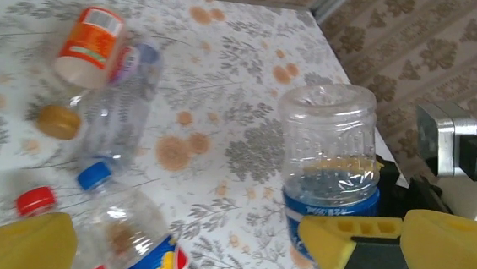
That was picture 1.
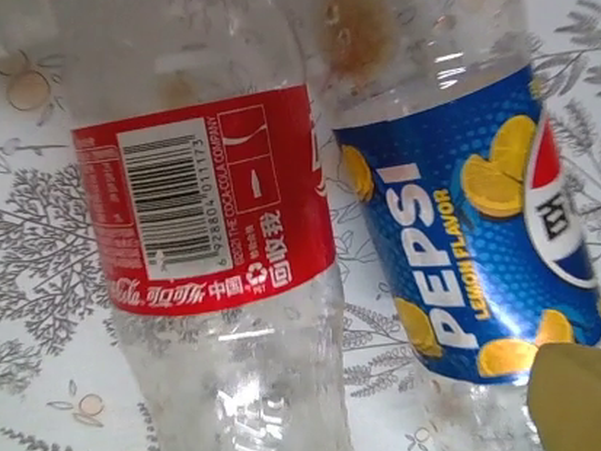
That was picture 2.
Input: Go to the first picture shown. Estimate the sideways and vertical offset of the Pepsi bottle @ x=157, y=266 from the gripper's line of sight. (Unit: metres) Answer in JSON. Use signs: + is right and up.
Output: {"right_m": -0.066, "up_m": -0.176}
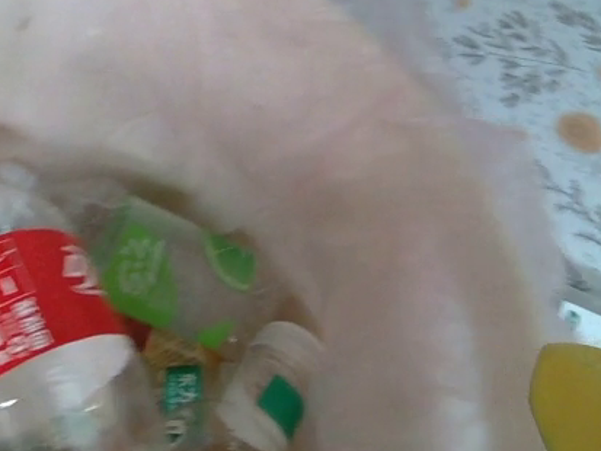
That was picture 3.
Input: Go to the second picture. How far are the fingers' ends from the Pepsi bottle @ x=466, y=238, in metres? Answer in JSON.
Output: {"answer_m": 0.076}
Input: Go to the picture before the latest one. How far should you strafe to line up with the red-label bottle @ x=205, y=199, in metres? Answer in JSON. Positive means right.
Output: {"right_m": -0.009}
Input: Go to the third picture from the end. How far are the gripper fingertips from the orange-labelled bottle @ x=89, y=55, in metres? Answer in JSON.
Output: {"answer_m": 0.307}
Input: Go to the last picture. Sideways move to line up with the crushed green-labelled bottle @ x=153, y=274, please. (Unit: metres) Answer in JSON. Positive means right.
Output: {"right_m": -0.044}
